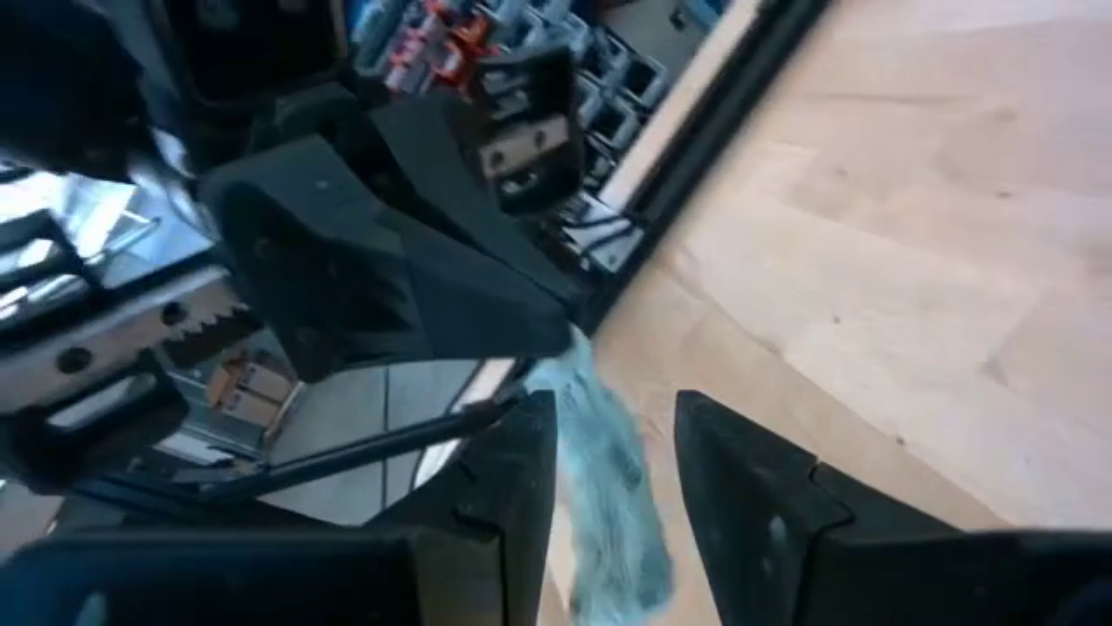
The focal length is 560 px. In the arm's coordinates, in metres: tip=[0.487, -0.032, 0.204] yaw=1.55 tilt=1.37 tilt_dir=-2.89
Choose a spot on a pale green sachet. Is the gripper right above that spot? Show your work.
Pale green sachet: at (602, 456)
Where the gripper would land: (612, 411)
Gap right in the picture ≈ -0.001 m
Gap up in the picture ≈ -0.010 m
Picture right, in the arm's axes = (cos(yaw), sin(yaw)) = (cos(1.55), sin(1.55)) = (0.021, 1.000)
Picture up, in the arm's axes = (-sin(yaw), cos(yaw)) = (-1.000, 0.021)
Move = gap right × picture right + gap up × picture up = -0.001 × (0.021, 1.000) + (-0.010) × (-1.000, 0.021) = (0.010, -0.001) m
New position = tip + move = (0.487, -0.032) + (0.010, -0.001) = (0.497, -0.033) m
Distance to move = √(0.010² + (-0.001)²) = 0.010 m
Lined up (within 0.02 m)? 0.010 < 0.02, so yes
